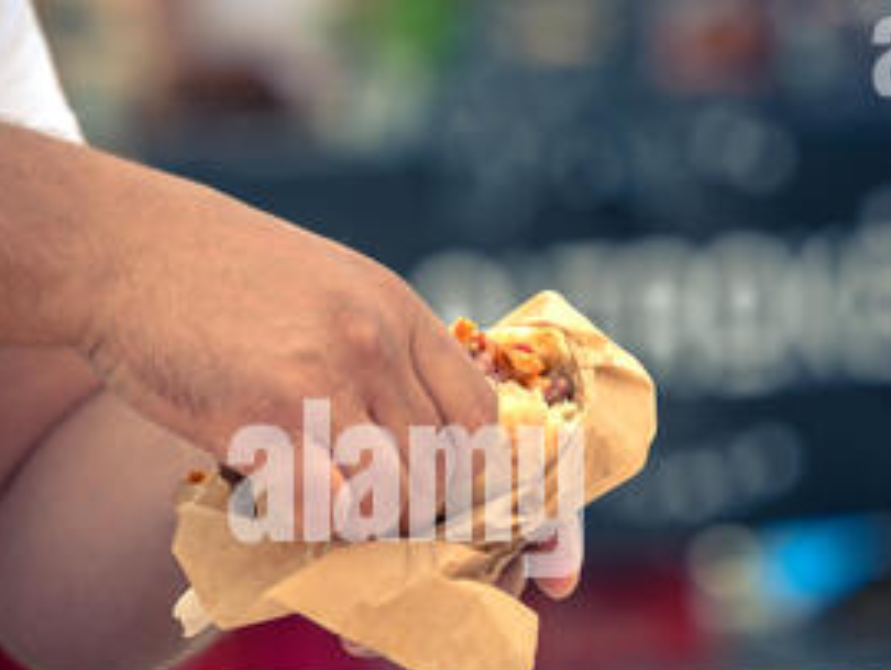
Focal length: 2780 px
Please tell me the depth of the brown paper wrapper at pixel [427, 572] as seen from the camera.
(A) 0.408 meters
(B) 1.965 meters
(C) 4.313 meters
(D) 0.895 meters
(D) 0.895 meters
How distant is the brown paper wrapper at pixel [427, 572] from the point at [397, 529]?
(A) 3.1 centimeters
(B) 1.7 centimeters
(B) 1.7 centimeters
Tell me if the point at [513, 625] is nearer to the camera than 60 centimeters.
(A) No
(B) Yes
(A) No
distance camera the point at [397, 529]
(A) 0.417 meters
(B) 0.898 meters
(B) 0.898 meters
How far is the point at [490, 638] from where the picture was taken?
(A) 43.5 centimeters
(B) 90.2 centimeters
(B) 90.2 centimeters
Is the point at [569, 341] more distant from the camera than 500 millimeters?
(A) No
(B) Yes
(B) Yes
